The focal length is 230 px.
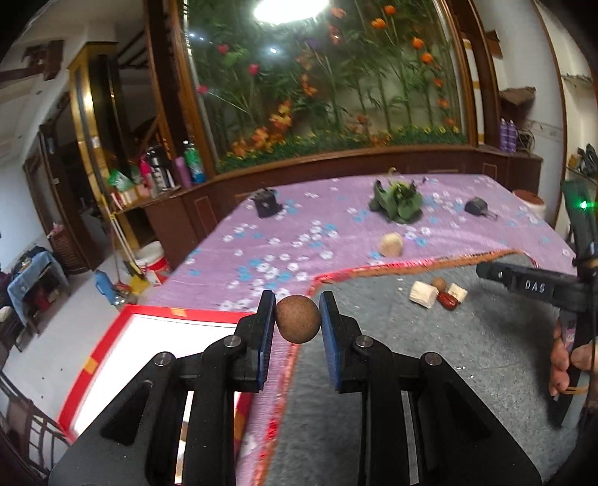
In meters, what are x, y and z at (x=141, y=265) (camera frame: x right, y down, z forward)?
(-1.375, 0.187, 1.721)

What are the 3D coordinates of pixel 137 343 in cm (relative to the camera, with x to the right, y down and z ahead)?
(-24.4, 15.3, 26.9)

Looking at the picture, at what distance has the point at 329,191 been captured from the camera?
2.247 ft

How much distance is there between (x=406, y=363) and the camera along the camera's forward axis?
0.221 feet

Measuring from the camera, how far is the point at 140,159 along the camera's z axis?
164.2cm

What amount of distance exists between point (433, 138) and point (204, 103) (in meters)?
1.555

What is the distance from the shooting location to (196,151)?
1388 mm

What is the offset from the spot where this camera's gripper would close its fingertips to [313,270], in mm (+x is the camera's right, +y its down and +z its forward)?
(29, 7, 245)

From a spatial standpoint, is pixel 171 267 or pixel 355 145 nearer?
pixel 355 145

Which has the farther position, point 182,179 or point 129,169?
point 129,169

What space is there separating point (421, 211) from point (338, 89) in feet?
3.657

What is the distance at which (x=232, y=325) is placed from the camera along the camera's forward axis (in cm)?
28.3

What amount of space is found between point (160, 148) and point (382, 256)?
1.917 metres

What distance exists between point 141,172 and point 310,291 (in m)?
2.121

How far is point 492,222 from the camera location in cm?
36.7

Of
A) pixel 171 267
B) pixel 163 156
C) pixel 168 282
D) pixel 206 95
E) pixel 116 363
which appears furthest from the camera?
pixel 171 267

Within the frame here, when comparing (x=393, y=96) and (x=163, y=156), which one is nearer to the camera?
(x=393, y=96)

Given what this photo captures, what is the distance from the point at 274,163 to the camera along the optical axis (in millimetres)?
1388

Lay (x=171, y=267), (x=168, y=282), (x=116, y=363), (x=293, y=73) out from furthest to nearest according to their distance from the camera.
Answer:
(x=171, y=267), (x=293, y=73), (x=168, y=282), (x=116, y=363)

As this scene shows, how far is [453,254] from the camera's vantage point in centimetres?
31.5

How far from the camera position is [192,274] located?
0.431 metres

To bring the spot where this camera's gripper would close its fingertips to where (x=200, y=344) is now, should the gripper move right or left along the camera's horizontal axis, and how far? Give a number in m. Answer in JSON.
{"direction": "left", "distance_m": 0.125}

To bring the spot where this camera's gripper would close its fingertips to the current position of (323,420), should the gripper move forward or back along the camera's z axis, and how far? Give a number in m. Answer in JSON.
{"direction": "forward", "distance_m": 0.033}

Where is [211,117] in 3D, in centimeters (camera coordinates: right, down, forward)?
(-58.2, -87.7, 134.3)

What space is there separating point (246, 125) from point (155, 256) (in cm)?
131.6

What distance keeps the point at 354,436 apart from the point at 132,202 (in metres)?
2.133

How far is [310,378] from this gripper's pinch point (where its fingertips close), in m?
0.129
